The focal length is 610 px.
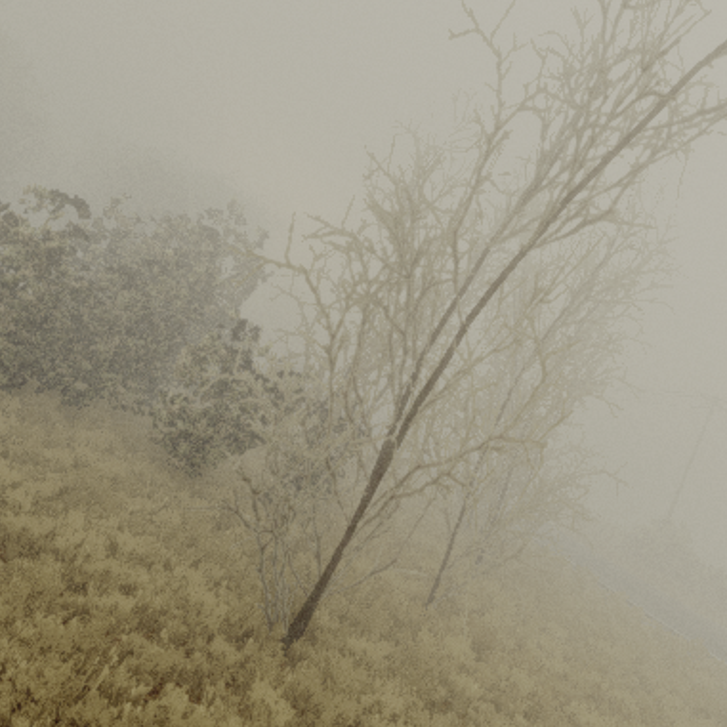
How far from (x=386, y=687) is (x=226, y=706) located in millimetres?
2145

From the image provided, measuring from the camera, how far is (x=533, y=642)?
1429 centimetres

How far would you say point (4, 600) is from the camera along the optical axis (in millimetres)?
7347

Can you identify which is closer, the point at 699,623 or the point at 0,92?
the point at 699,623

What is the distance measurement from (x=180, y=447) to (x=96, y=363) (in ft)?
12.2

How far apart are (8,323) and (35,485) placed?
5133 mm

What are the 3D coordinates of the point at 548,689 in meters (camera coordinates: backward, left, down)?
(-10.49, -3.14, 5.36)

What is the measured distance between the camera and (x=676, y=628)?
22654 millimetres

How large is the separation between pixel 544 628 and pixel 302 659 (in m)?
8.77

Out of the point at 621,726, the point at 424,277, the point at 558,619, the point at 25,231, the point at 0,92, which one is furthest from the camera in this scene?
the point at 0,92

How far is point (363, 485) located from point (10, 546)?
1572 centimetres

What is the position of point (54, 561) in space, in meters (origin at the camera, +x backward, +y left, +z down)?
(-8.36, 3.88, 2.46)

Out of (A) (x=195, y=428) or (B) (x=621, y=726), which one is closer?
(B) (x=621, y=726)

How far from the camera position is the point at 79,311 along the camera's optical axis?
51.0ft

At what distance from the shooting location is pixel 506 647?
12.9 meters

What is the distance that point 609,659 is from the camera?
13612 millimetres

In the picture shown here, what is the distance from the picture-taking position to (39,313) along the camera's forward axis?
46.8 ft

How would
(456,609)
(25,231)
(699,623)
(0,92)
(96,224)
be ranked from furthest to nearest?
(0,92), (699,623), (96,224), (456,609), (25,231)

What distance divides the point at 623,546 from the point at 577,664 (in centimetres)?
3348

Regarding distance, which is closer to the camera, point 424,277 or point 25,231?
point 424,277

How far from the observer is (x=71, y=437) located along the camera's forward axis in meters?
14.2
